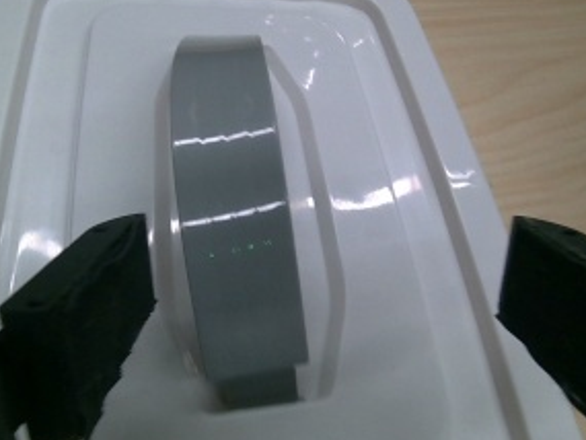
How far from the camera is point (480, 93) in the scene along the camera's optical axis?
198mm

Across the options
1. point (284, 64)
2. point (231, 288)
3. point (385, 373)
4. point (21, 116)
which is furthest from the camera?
point (284, 64)

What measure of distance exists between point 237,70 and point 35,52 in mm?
87

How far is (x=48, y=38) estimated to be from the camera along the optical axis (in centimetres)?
15.9

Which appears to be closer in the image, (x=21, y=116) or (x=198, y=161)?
(x=198, y=161)

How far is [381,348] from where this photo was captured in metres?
0.126

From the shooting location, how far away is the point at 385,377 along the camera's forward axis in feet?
0.400

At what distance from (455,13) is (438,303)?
15.9 cm

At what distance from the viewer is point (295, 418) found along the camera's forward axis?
113mm

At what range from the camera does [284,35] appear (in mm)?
184

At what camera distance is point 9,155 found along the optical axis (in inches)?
5.32

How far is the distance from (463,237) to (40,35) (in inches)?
6.55

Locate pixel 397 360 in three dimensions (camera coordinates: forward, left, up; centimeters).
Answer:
(12.5, -2.9, -4.0)

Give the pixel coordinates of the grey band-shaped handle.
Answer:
(233, 218)

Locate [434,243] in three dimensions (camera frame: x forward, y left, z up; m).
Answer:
(0.149, -0.047, -0.008)

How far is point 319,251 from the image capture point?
0.138m

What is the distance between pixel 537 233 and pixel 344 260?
0.064 metres

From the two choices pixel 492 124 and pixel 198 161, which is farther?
pixel 492 124
